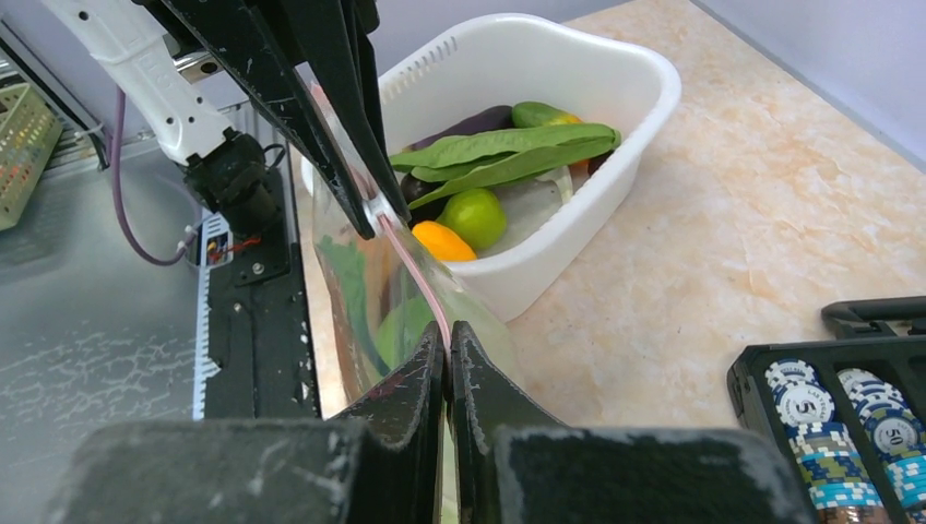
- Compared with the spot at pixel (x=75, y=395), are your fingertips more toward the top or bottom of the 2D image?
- The fingertips are nearer the top of the 2D image than the spot at pixel (x=75, y=395).
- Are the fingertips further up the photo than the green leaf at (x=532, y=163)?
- No.
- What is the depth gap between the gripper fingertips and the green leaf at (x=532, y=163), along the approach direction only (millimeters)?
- Still 336mm.
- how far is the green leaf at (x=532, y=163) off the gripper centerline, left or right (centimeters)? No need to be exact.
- About 8cm right.
